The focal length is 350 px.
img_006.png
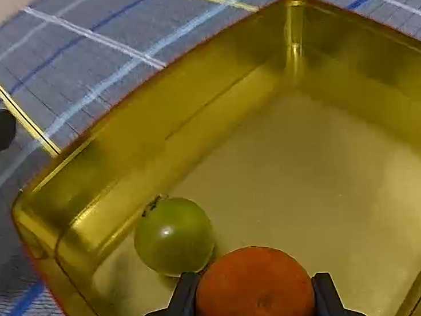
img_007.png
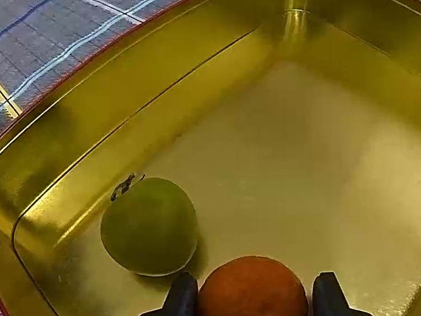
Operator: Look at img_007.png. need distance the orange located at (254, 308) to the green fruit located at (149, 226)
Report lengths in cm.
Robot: ~4.6 cm
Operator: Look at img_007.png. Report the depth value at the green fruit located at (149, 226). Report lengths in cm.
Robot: ~11.8 cm
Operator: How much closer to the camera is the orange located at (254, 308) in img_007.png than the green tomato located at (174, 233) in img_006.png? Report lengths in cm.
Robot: 5.0 cm
